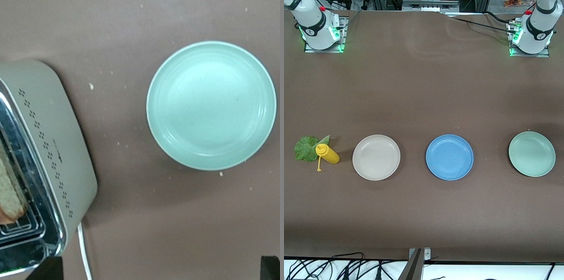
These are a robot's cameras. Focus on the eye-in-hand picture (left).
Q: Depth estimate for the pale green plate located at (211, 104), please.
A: 53.1 cm
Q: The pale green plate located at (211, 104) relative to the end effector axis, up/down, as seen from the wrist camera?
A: 8.0 cm up
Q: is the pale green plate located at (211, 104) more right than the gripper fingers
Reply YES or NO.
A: YES
